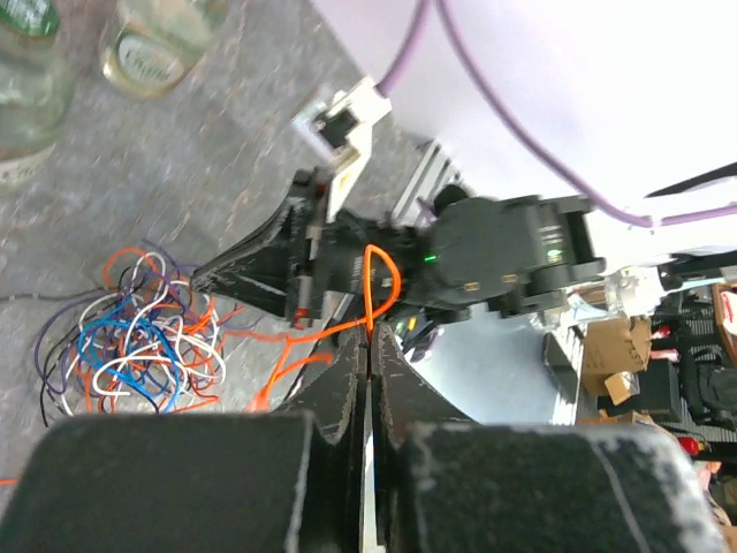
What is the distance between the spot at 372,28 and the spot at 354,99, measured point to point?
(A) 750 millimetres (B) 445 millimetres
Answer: (B)
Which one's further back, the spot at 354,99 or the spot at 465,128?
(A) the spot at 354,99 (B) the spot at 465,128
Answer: (B)
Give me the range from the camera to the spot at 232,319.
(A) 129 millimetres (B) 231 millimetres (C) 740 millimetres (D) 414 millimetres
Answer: (D)
